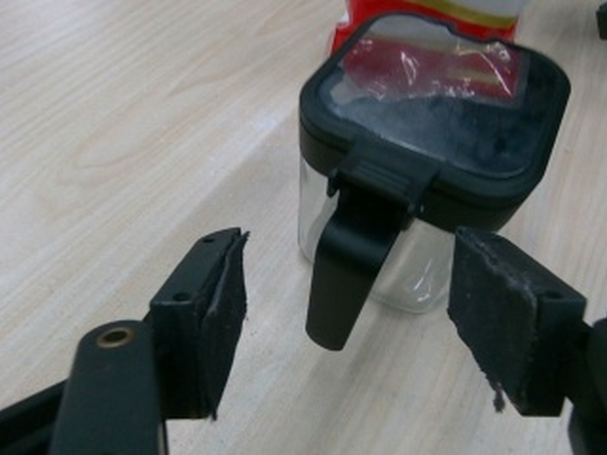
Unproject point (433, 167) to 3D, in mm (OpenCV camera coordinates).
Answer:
(34, -16, 108)

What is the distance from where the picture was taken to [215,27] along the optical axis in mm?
296

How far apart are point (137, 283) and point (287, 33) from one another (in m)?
0.208

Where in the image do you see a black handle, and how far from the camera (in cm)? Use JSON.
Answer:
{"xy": [346, 272], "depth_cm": 11.5}

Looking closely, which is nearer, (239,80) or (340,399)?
(340,399)

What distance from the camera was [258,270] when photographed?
189 mm

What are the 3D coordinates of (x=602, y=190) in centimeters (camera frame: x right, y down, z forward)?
(16.8, -2.1, 22.4)

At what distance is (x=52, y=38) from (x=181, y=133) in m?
0.132

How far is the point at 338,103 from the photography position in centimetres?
11.9

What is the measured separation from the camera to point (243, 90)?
258mm

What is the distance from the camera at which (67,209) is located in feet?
0.668

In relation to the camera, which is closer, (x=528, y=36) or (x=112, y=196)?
(x=112, y=196)

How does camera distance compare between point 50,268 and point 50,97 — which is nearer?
point 50,268

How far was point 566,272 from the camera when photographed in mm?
194

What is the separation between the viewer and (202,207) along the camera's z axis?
8.17 inches

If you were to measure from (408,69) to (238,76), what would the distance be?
0.162 metres

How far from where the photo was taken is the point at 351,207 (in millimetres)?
113

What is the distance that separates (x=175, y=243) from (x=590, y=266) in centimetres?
20.2
